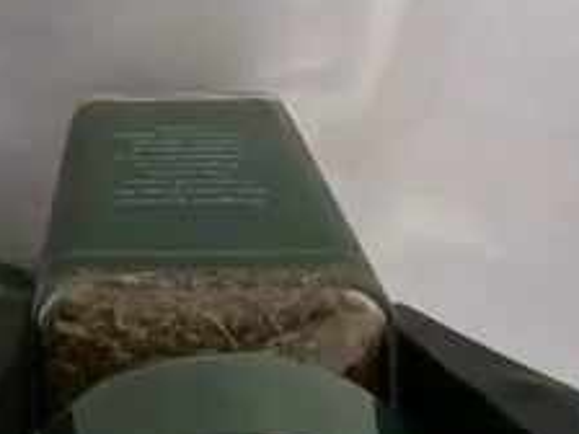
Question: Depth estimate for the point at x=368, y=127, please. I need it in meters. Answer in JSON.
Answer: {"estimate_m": 0.198}

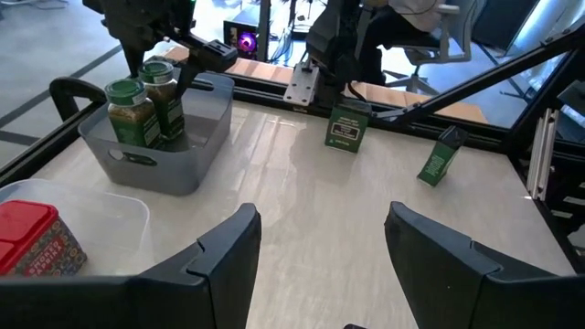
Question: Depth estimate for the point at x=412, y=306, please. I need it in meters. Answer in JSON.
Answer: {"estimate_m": 0.086}

